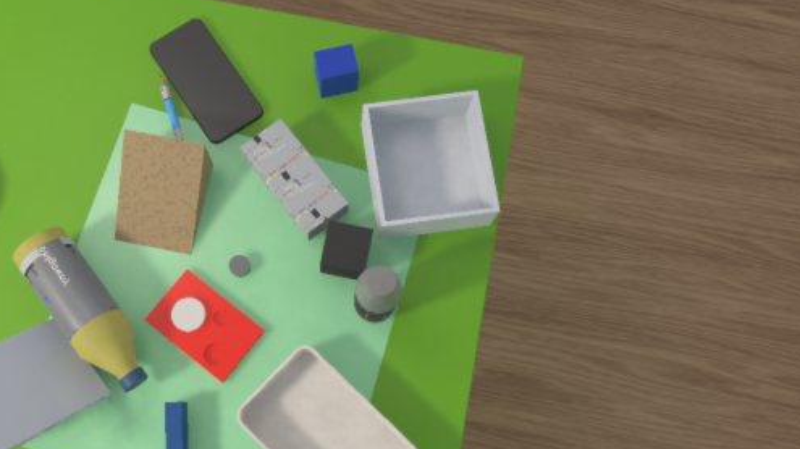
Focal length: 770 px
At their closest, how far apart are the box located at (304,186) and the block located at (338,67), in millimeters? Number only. 64
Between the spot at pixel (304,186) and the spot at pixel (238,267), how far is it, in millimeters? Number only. 123
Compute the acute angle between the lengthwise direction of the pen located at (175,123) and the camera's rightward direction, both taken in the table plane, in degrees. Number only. 71
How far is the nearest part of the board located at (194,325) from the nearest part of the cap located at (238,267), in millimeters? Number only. 29
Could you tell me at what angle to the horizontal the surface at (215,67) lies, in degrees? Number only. 0
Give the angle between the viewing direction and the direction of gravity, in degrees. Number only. 16
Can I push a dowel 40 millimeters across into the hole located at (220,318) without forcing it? no
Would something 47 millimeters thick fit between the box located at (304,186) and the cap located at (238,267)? yes
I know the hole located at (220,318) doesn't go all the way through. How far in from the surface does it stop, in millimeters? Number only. 4
